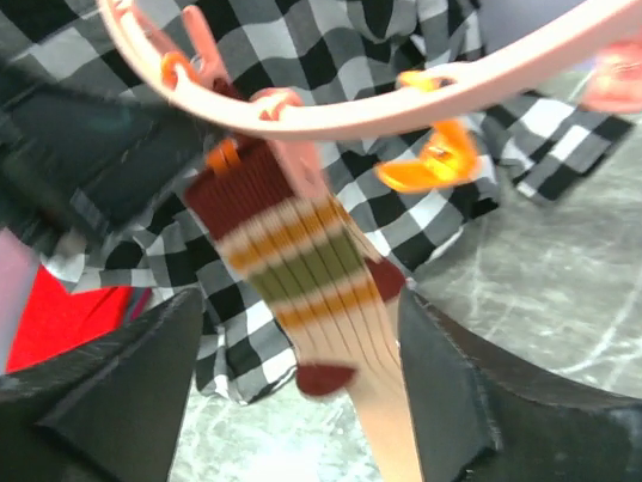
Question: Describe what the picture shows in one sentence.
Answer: A beige sock with maroon, orange and olive parts hangs from a pink hanger with pink and orange clips, with dark gripper fingers at the edge of the view and a black-and-white checked cloth behind it.

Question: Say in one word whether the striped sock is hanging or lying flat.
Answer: Hanging

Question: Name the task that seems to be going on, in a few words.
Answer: Handling laundry on a clip hanger

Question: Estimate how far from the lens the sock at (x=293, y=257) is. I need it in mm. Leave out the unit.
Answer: 193

